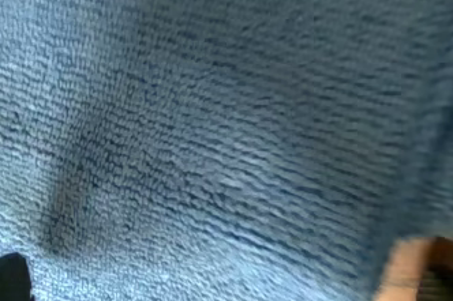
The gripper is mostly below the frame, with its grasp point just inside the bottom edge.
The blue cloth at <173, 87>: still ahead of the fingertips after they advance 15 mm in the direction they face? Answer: yes
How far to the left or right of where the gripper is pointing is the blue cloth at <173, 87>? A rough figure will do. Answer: 1 cm to the left
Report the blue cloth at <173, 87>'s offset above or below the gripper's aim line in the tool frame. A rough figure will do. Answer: 4 cm up
